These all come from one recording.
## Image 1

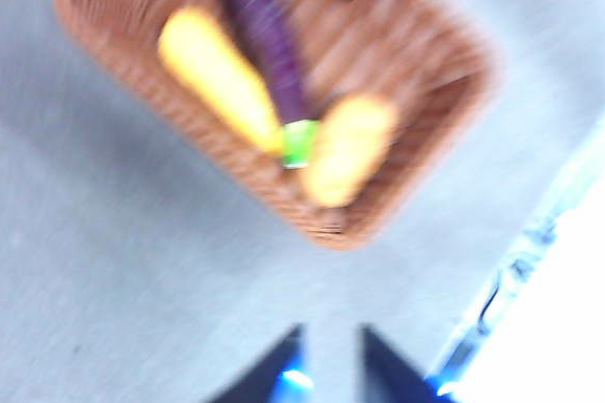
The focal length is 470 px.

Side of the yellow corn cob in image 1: left.
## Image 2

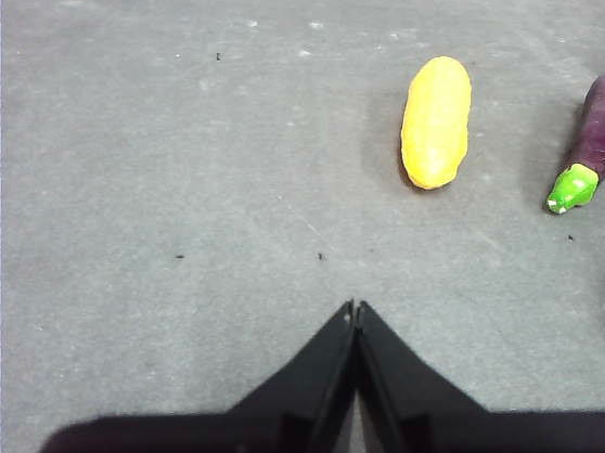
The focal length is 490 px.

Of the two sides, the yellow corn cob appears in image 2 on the right.
